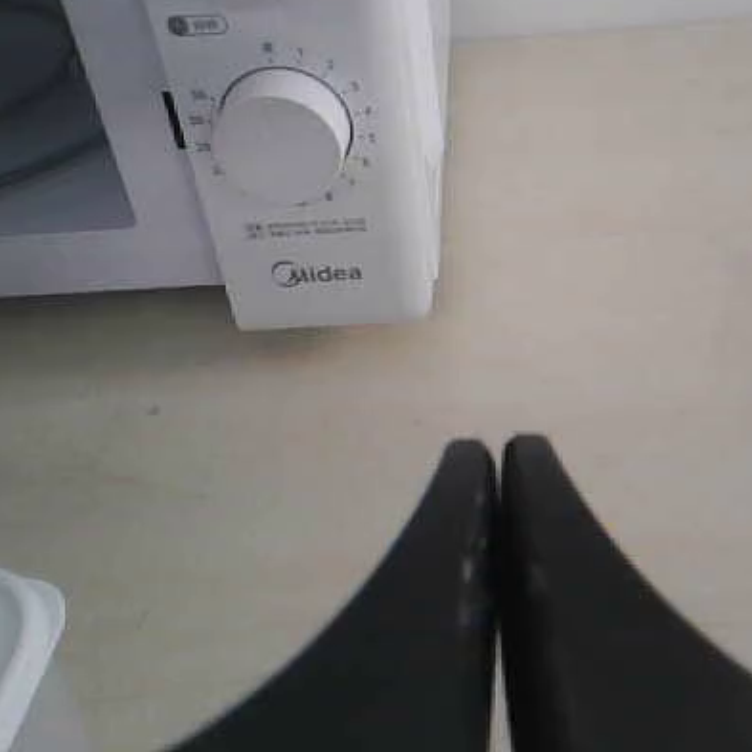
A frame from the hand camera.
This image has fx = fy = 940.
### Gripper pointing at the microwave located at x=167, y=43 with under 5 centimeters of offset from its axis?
no

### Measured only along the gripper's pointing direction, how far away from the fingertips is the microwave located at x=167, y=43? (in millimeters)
Looks like 217 millimeters.

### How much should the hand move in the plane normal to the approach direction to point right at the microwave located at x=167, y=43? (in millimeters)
The gripper should go 106 millimeters to the left and 28 millimeters up.

